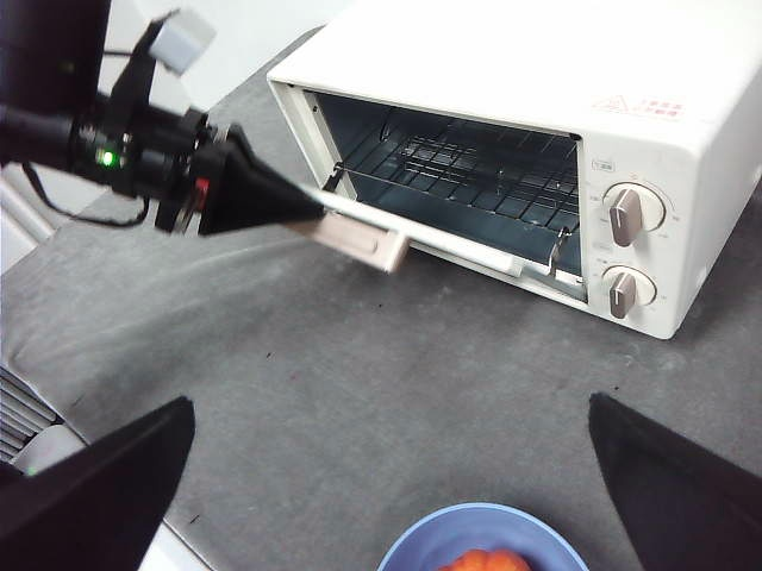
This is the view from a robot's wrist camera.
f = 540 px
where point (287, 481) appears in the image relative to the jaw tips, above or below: below
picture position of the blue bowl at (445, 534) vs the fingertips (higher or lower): lower
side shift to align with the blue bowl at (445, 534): 0.03 m right
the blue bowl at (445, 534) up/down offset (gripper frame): 0.20 m down
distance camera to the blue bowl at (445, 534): 0.34 m
